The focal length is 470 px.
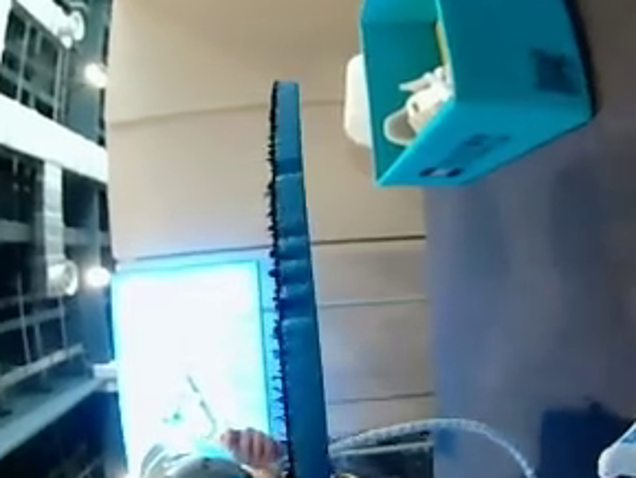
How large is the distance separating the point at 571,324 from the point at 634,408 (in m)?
0.124

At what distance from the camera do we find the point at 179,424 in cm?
179.3

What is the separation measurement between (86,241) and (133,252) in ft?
15.368

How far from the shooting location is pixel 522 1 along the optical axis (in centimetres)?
36.1

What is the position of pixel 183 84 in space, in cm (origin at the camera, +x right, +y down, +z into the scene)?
(-61.2, -72.8, 200.9)

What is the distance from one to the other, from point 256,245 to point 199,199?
0.330 m

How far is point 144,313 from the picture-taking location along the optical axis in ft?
6.007

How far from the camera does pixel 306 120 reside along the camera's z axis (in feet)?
6.680

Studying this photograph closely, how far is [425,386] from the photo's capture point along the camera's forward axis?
2039mm

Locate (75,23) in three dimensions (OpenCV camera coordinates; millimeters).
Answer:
(-3169, -3001, 5120)

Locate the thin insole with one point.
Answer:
(289, 318)

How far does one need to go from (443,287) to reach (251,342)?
1185 millimetres

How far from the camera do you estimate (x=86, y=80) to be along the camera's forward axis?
5.459 m

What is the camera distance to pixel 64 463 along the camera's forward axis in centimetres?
535.2

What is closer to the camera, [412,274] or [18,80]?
[412,274]

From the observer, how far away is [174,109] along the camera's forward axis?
2007 millimetres

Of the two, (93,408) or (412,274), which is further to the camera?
(93,408)

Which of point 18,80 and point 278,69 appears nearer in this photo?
point 278,69
